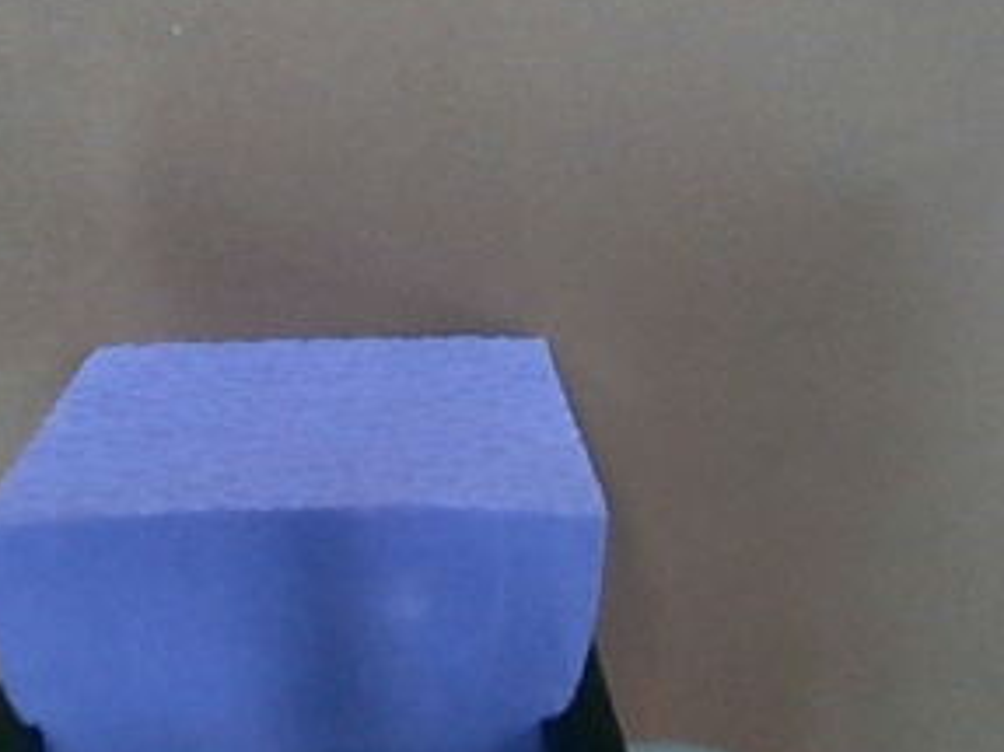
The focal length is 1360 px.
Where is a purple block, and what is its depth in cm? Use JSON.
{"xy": [295, 575], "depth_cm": 12.6}
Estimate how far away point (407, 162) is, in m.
0.180
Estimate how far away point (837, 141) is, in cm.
18.5
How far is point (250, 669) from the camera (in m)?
0.128
